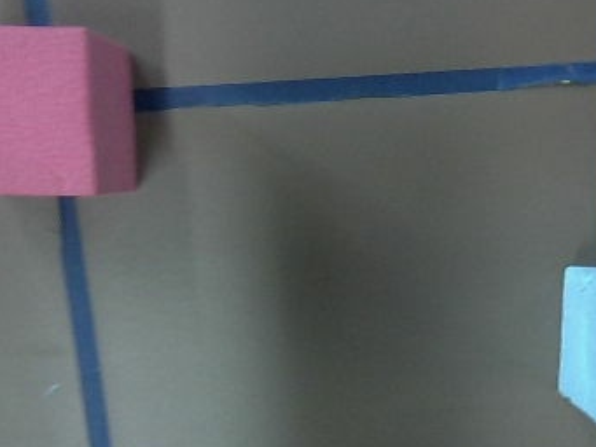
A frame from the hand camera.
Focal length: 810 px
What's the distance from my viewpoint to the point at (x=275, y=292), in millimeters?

364 millimeters.

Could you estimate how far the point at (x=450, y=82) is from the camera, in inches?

14 inches.

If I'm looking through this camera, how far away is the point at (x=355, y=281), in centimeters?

36 centimeters.

